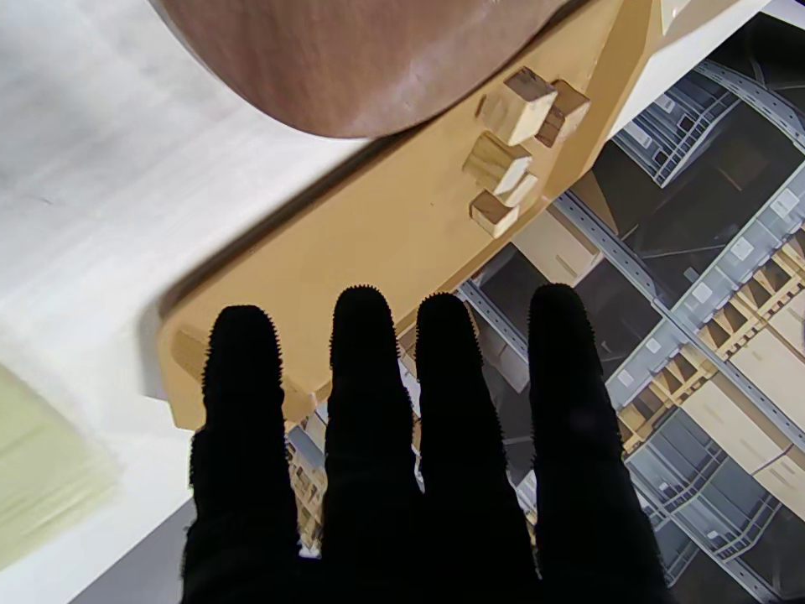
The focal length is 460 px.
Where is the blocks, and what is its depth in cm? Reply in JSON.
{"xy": [516, 110], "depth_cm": 23.2}
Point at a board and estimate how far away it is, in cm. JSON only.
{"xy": [366, 59], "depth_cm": 15.2}
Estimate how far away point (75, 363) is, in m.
0.175
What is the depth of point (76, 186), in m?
0.129
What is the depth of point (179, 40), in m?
0.119
